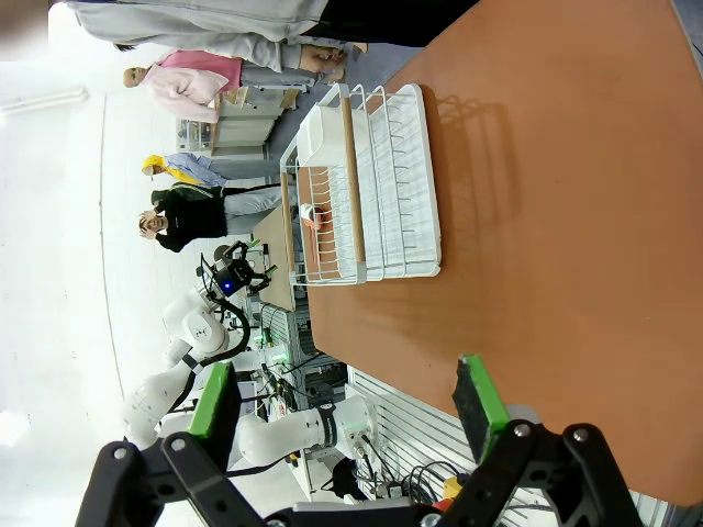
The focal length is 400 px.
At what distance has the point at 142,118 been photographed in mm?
3762

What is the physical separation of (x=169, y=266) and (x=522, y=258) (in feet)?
12.882

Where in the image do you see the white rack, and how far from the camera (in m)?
(374, 187), 0.759 m

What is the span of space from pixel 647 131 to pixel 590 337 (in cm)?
22.0

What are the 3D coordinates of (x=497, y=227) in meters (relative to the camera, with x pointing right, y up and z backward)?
(0.192, 0.058, -0.503)

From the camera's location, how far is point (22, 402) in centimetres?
288.8

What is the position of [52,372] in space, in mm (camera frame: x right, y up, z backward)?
(-3023, -1022, -3104)

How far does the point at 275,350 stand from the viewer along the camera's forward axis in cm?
282.9

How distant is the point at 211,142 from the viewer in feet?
13.462

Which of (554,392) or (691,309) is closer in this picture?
(691,309)

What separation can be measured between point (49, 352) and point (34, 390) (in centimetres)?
45.1

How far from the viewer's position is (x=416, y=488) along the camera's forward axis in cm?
91.6

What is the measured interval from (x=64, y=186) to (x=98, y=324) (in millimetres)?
1500

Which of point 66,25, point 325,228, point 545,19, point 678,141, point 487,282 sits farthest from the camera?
point 66,25

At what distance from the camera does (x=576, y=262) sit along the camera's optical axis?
0.383 meters

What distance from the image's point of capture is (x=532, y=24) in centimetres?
37.9

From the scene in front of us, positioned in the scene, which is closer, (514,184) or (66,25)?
(514,184)

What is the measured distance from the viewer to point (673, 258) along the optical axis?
27.0cm
